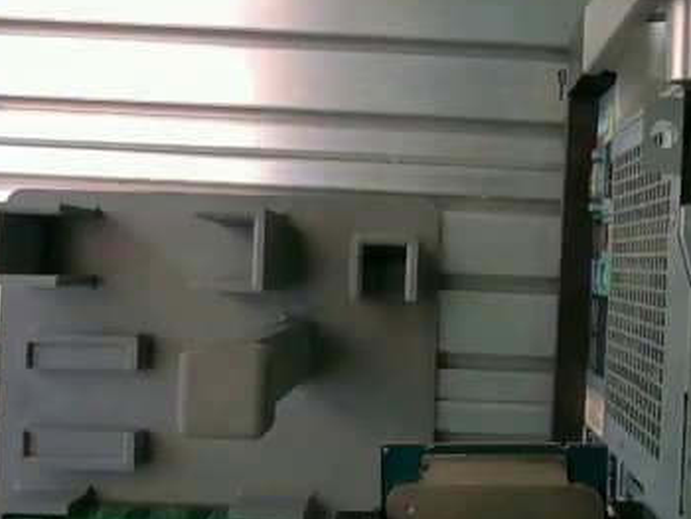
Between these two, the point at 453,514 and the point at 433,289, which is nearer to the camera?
the point at 453,514

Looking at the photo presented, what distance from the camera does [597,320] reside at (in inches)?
13.88

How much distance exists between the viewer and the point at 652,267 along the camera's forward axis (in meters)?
0.26

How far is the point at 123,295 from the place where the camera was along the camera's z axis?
1.338ft

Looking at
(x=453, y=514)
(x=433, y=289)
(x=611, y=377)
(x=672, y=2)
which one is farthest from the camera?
(x=433, y=289)

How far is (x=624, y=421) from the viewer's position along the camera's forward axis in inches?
11.55

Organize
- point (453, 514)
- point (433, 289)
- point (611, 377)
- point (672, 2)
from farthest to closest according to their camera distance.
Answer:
point (433, 289)
point (611, 377)
point (672, 2)
point (453, 514)

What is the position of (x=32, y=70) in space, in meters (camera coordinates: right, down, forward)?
(-0.160, -0.098, 0.422)

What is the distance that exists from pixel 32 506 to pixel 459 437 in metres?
0.20

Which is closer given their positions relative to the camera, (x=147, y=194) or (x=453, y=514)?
(x=453, y=514)

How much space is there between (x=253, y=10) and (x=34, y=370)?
0.21 metres

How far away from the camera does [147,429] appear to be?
40.6cm

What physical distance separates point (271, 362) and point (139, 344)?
0.15 metres

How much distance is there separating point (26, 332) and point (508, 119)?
10.39 inches

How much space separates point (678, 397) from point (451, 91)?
21.8 centimetres

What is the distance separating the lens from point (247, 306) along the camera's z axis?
401mm

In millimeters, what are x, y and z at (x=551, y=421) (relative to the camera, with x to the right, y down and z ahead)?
(105, 82, 391)

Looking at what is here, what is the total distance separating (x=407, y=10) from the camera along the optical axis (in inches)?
15.72

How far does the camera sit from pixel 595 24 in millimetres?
310

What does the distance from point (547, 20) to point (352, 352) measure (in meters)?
0.20

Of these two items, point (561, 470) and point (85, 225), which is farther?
point (85, 225)

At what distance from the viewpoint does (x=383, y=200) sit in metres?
0.40

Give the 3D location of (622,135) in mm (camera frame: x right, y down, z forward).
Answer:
(117, -52, 318)
